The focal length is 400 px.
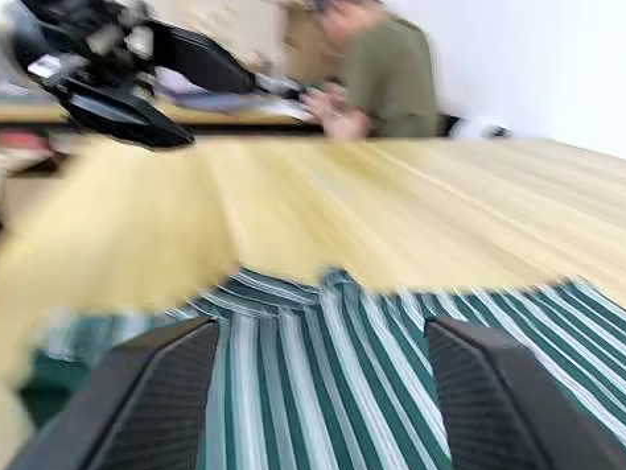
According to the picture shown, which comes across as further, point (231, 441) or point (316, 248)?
point (316, 248)

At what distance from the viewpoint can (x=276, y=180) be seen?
61.9 centimetres

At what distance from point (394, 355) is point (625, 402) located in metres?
0.138

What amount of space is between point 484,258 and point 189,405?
1.232ft

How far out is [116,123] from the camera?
28.2cm

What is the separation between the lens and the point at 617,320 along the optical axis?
0.302m

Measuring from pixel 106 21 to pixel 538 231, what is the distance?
0.461m

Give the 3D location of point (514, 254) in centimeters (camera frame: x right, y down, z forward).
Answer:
(20.8, 2.0, 41.0)

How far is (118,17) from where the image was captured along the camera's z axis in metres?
0.314

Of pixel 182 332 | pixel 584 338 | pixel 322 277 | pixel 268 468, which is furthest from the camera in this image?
pixel 322 277

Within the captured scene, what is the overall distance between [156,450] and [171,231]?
0.398 meters

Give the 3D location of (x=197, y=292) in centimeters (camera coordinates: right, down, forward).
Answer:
(-9.5, 4.7, 32.8)

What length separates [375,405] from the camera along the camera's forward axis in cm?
21.9

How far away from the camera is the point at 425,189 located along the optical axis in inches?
23.55

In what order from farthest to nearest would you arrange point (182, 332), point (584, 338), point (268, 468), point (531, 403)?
point (584, 338)
point (268, 468)
point (182, 332)
point (531, 403)

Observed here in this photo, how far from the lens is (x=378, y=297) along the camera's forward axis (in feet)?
1.070

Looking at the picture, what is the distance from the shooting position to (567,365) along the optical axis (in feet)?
0.833

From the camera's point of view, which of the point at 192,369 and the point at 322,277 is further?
the point at 322,277

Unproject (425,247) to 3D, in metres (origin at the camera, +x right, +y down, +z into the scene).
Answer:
(0.119, 0.014, 0.419)

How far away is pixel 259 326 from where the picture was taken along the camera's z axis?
284mm

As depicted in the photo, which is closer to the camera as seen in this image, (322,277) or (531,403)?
(531,403)

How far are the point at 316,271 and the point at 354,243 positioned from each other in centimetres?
7.6

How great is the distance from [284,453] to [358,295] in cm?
15.8
